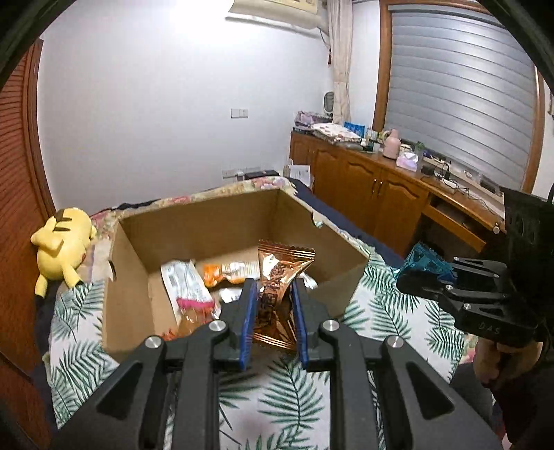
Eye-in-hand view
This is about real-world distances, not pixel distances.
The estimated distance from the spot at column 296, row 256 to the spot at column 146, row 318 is 10 inches.
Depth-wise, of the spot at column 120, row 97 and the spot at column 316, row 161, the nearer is the spot at column 120, row 97.
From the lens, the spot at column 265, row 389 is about 8 inches away.
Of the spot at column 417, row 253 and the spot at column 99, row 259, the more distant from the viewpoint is the spot at column 99, row 259.
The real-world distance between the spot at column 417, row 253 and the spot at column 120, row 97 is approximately 78 inches.
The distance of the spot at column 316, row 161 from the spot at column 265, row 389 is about 76 inches.
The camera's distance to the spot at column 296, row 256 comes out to 5 inches.
